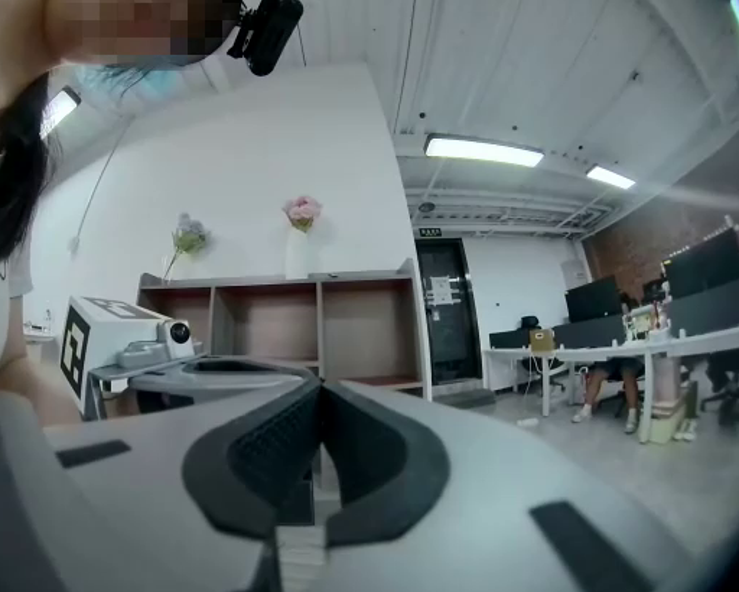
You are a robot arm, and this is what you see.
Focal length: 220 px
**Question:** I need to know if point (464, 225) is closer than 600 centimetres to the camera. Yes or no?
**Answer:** yes

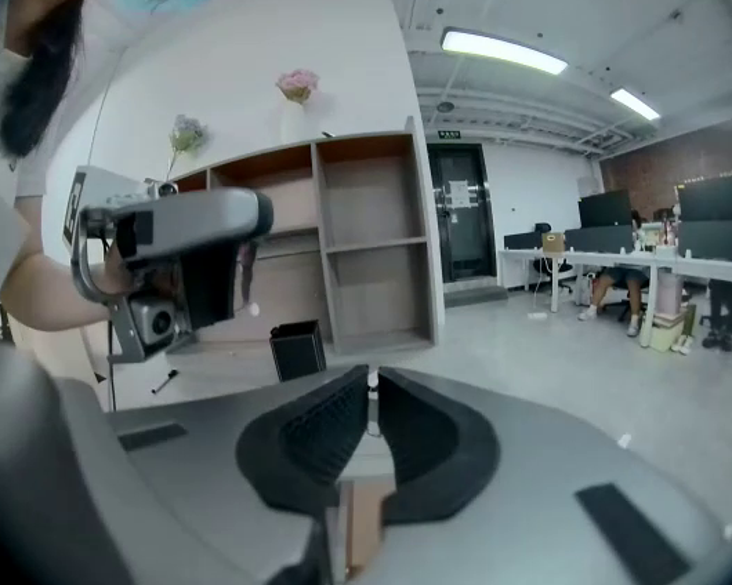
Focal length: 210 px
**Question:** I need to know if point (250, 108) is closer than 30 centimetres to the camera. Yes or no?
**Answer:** no

